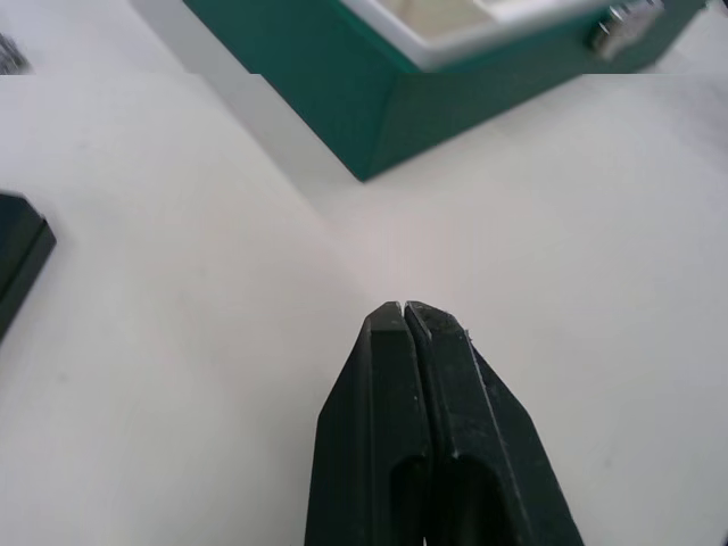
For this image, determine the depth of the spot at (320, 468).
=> 0.060m
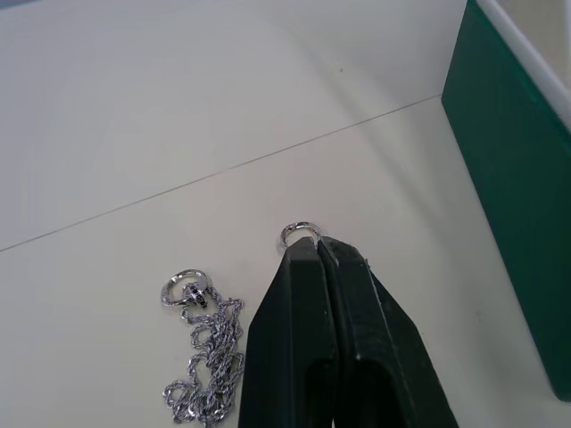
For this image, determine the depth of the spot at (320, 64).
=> 0.237m
